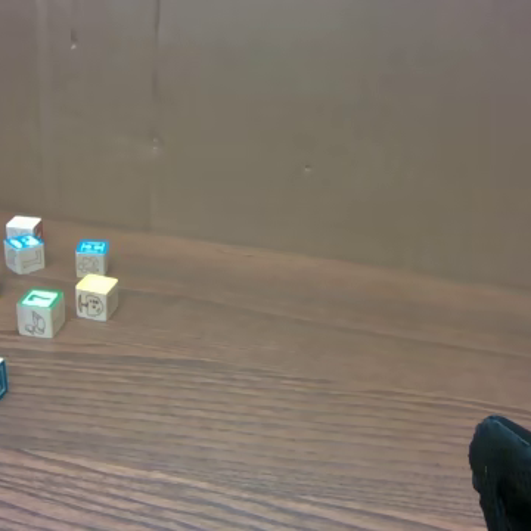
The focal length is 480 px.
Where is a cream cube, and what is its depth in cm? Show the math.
Position in the image: (39, 309)
Edge pixels: (40, 289), (40, 337)
Size in the image = 337 - 289 = 48 px
Real size ≈ 4.1 cm
Distance = focal length × real size / size in the image = 480 × 4.1 / 48 = 41.0 cm
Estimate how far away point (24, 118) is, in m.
0.606
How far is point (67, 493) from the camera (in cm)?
28.3
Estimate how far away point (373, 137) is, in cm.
57.3
